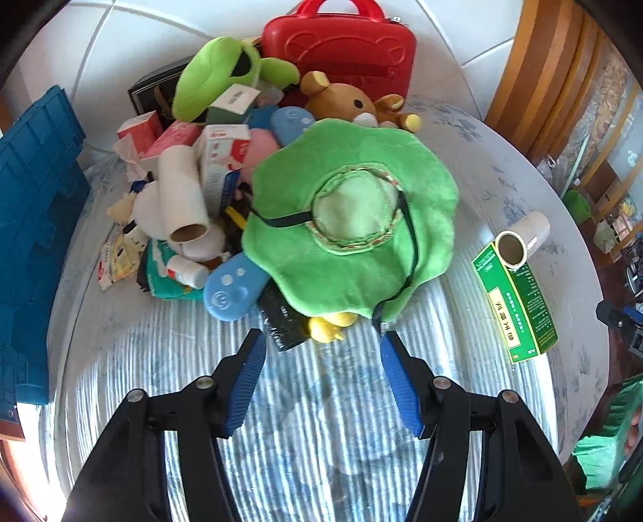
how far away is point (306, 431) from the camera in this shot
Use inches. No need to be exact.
8 inches
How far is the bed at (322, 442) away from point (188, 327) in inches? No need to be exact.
8 inches
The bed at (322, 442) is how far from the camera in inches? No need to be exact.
8 inches
